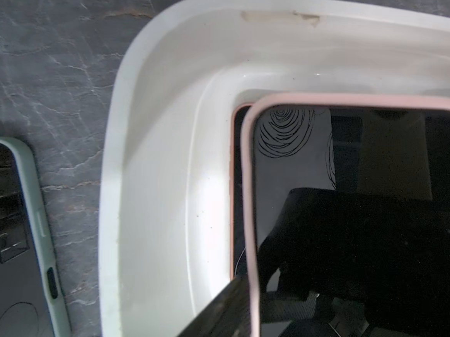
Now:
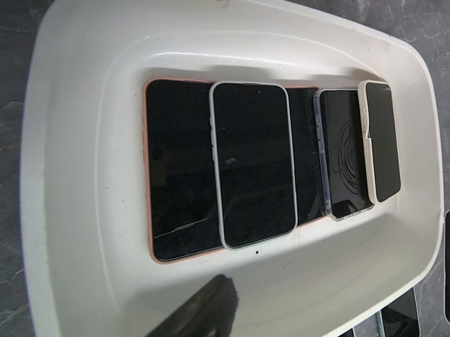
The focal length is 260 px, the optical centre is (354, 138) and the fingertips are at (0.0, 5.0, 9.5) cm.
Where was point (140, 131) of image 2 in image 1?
[228, 160]
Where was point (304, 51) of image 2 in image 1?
[416, 64]
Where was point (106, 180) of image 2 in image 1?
[197, 206]
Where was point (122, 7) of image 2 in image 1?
[203, 37]
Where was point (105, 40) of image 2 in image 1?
[193, 71]
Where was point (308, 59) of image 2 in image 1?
[420, 72]
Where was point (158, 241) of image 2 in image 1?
[238, 273]
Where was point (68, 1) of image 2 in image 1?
[142, 42]
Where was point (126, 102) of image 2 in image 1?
[219, 127]
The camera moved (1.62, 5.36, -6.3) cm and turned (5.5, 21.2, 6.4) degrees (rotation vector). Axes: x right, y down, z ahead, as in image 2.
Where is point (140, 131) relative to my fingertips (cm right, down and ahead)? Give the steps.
In image 1: (228, 160)
Lens distortion: small
With the camera's turn undone = (228, 160) rotated by (-5.5, -21.2, -6.4) degrees = (77, 222)
Shift in y = 222 − 131 = 91 px
Pixels from centre = 222 − 138 = 84 px
Depth = (focal length × move down − pixels from centre × move ahead) / shift = (260 × 5.36 − 84 × (-6.3)) / 91 = (1393.6 − (-529.2)) / 91 = 1922.8 / 91 = 21.1 cm
Right of the camera = (x − centre x) × depth / focal length = (140 − 354) × 21.1 / 260 = -17.4 cm
Down from the camera = (y − centre y) × depth / focal length = (131 − 138) × 21.1 / 260 = -0.6 cm
From the fingertips = (right, down, depth) − fingertips = (-17.4, -0.6, 21.1) − (0.0, 5.0, 9.5) = (-17.4, -5.6, 11.6) cm
Between the fingers? no
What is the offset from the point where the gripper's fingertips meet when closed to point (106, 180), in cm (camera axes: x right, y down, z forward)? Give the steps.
In image 1: (197, 206)
Lens distortion: small
With the camera's turn undone = (197, 206) rotated by (-5.5, -21.2, -6.4) degrees = (21, 300)
Shift in y = 300 − 180 = 120 px
Pixels from centre = 300 − 138 = 162 px
Depth = (focal length × move down − pixels from centre × move ahead) / shift = (260 × 5.36 − 162 × (-6.3)) / 120 = (1393.6 − (-1020.6)) / 120 = 2414.2 / 120 = 20.1 cm
Right of the camera ≈ -19.3 cm
Down from the camera ≈ 3.0 cm
From the fingertips = (right, down, depth) − fingertips = (-19.3, 3.0, 20.1) − (0.0, 5.0, 9.5) = (-19.3, -2.0, 10.6) cm
Between the fingers? no
